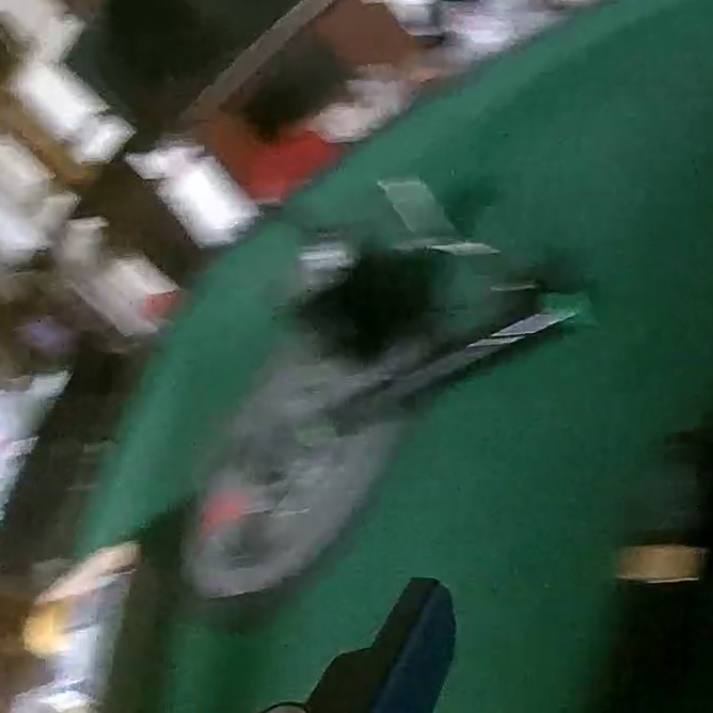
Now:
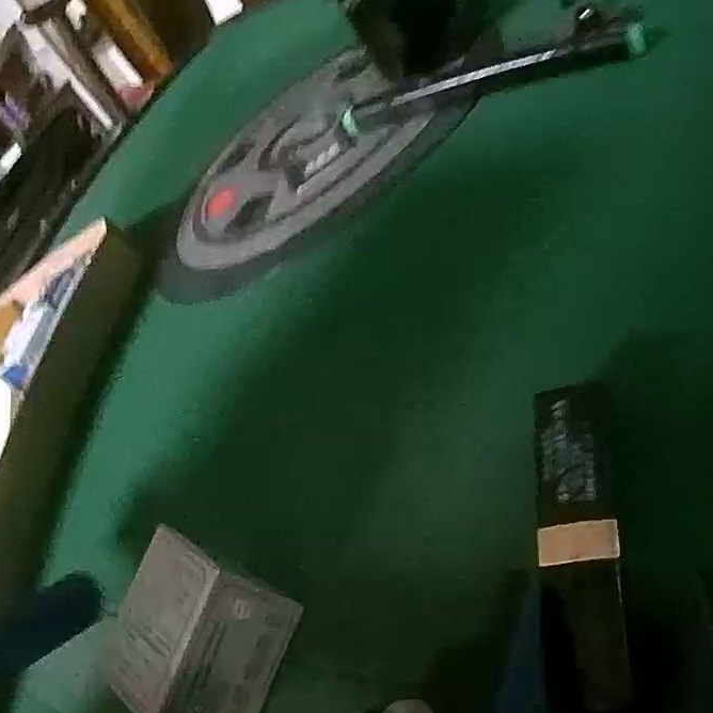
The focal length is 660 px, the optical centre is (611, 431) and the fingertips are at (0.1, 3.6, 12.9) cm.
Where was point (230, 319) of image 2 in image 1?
[259, 652]
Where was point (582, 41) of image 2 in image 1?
[522, 323]
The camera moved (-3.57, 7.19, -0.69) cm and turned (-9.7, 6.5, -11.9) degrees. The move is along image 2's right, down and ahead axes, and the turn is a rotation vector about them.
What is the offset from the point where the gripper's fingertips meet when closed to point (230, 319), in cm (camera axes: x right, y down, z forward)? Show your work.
Same point in image 1: (259, 652)
Lens distortion: too large to triangulate
Depth ≈ 24.5 cm
Right of the camera ≈ -16.3 cm
Down from the camera ≈ -4.8 cm
From the fingertips = (right, down, depth) − fingertips = (-16.3, -4.8, 24.5) − (0.1, 3.6, 12.9) = (-16.4, -8.4, 11.6) cm
Would closing now pinch that exact spot? no
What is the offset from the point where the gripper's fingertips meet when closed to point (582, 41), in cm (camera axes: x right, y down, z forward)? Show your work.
Same point in image 1: (522, 323)
Lens distortion: too large to triangulate
Depth ≈ 24.5 cm
Right of the camera ≈ -1.2 cm
Down from the camera ≈ -16.6 cm
From the fingertips = (right, down, depth) − fingertips = (-1.2, -16.6, 24.5) − (0.1, 3.6, 12.9) = (-1.3, -20.2, 11.6) cm
Would closing now pinch that exact spot? no
